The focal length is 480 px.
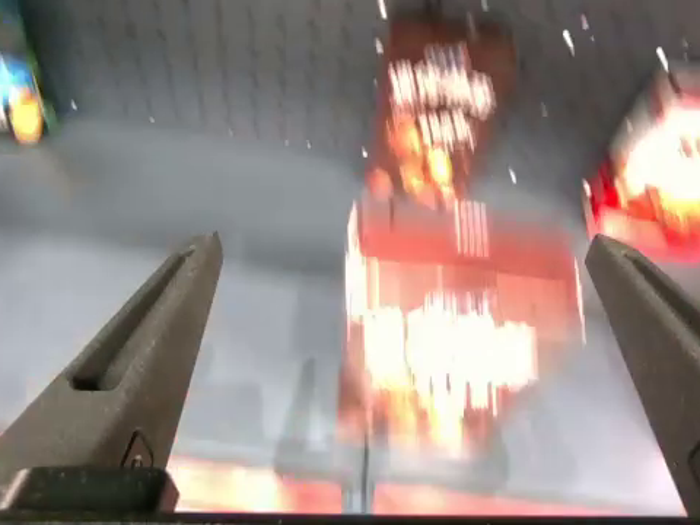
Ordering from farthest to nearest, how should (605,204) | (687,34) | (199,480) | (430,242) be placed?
(605,204) → (687,34) → (199,480) → (430,242)

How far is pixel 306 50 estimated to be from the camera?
39.5cm

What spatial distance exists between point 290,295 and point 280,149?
173 mm

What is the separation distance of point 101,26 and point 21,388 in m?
0.285

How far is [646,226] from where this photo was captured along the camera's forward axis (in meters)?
0.423

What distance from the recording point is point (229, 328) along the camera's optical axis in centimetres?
34.2

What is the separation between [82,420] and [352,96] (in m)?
0.391

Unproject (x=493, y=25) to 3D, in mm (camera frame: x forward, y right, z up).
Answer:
(363, 112, 184)

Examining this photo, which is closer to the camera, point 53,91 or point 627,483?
point 627,483

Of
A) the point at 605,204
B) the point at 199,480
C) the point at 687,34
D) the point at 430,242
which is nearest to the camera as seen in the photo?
the point at 430,242

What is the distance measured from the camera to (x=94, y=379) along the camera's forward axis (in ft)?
0.264

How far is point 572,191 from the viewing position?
1.543ft

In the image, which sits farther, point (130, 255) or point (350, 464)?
point (130, 255)

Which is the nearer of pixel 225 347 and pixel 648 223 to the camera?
pixel 225 347

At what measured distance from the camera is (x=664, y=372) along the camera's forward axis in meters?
0.088

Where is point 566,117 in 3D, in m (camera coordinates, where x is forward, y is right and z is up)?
(0.415, 0.194, 0.130)

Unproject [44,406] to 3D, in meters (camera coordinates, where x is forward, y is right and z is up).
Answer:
(0.073, -0.046, -0.022)

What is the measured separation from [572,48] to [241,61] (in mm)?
271

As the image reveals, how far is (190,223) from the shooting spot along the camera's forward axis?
40.3 centimetres

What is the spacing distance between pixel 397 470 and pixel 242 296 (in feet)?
0.541

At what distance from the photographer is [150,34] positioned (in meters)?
0.396

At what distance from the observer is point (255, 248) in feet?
1.288

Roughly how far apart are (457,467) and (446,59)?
297mm
